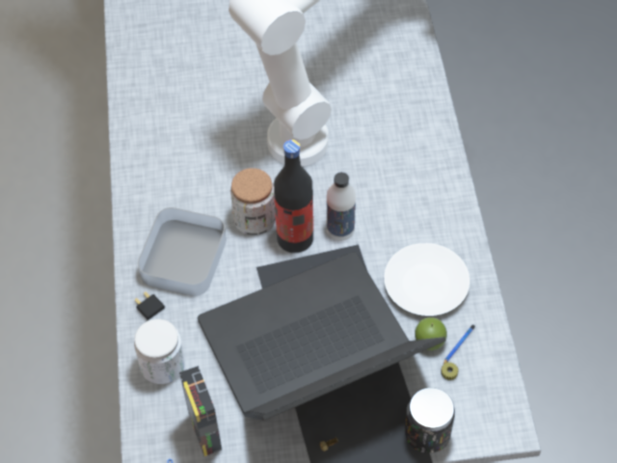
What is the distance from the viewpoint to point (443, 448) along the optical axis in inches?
84.58

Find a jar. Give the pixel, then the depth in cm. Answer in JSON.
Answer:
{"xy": [159, 351], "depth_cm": 215.5}

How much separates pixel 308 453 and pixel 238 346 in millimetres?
254

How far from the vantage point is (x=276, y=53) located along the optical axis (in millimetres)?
2196

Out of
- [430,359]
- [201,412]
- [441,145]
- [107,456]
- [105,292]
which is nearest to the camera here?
[201,412]

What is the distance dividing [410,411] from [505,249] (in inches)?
51.84

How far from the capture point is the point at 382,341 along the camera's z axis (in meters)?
2.27

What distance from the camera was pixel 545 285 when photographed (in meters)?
3.25

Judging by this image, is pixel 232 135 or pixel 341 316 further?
pixel 232 135

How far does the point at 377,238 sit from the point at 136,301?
503mm

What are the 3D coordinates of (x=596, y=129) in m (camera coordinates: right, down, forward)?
(0.865, -0.306, 3.555)

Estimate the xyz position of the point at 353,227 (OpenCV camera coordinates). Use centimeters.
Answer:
(9.1, -0.9, 240.1)

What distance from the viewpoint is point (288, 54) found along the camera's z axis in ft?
7.38

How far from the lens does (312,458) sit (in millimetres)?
2147

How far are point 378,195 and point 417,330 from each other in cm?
36.0

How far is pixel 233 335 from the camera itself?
7.479ft

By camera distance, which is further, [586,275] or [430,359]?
[586,275]

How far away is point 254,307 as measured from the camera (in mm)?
2314
